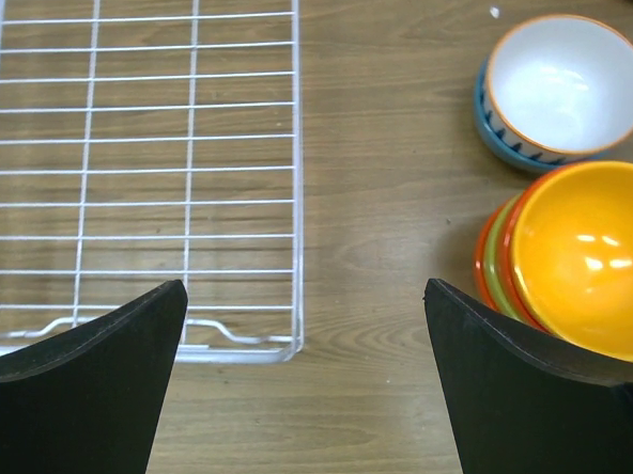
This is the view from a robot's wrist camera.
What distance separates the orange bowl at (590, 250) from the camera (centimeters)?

25.9

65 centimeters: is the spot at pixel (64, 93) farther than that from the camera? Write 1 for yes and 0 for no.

0

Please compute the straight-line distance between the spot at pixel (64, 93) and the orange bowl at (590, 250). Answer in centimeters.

44.9

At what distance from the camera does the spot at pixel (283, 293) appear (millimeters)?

349

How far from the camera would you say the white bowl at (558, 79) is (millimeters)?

322

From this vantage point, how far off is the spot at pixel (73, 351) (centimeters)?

8.7

